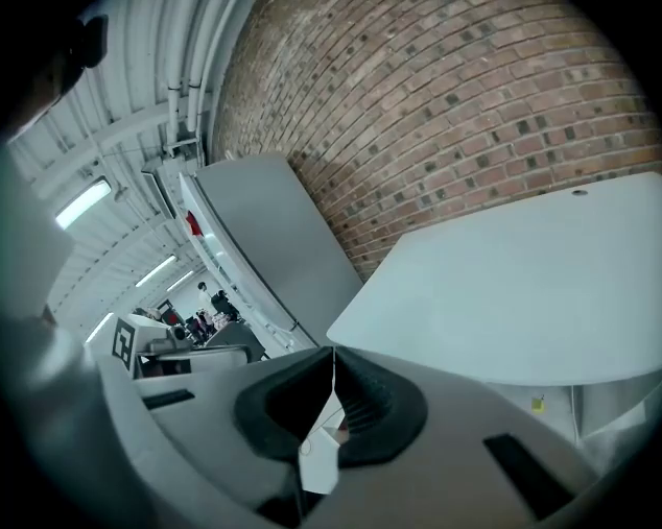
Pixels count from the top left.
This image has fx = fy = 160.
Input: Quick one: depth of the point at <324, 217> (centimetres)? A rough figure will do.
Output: Maybe 100 cm.
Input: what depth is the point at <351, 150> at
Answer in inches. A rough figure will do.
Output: Estimated at 25 in.
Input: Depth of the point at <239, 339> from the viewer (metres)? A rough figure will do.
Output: Its depth is about 1.05 m.
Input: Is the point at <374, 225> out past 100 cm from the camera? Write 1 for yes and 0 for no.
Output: 0
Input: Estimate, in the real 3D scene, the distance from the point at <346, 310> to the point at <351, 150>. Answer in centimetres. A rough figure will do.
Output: ~70 cm
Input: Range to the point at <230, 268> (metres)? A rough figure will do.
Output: It's 0.71 m away.
